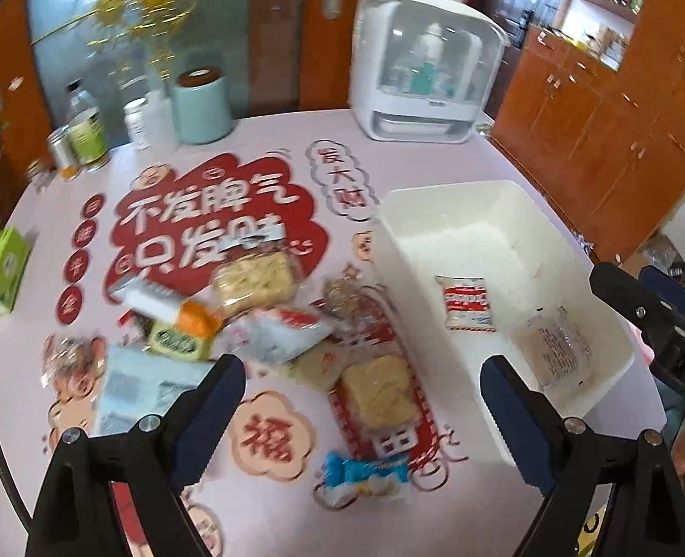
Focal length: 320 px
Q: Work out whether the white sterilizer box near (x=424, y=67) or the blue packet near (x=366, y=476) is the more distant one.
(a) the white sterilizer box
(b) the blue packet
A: (a) the white sterilizer box
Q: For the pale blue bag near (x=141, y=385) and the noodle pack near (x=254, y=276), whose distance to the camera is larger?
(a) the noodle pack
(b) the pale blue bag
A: (a) the noodle pack
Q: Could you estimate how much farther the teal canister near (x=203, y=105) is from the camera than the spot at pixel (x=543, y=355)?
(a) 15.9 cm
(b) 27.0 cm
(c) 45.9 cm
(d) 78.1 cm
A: (a) 15.9 cm
